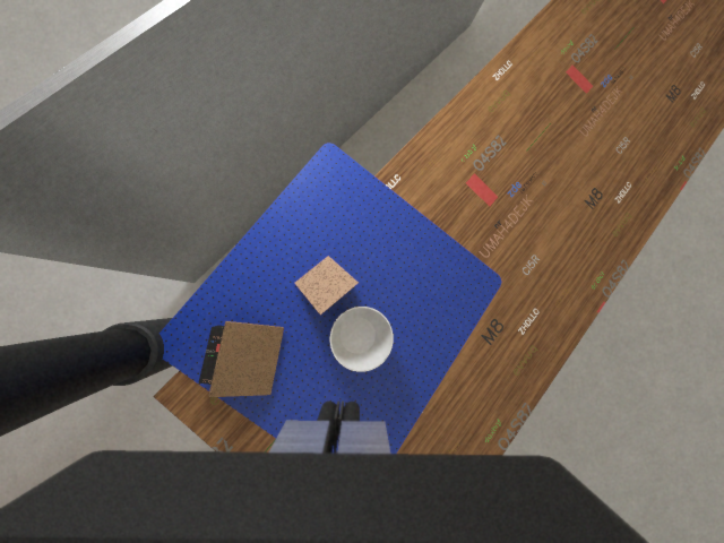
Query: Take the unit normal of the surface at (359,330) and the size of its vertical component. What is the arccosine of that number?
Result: 0 deg
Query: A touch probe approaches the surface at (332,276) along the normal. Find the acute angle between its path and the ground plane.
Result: 45 deg
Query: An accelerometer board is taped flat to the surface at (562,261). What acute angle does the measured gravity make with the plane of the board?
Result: 90 deg
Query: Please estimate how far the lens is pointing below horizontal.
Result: 79 deg
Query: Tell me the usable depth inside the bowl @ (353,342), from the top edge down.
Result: 4 centimeters
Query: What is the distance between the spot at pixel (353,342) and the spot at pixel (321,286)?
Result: 11 centimeters
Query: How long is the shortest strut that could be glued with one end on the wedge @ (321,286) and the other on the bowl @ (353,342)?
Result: 2 centimeters
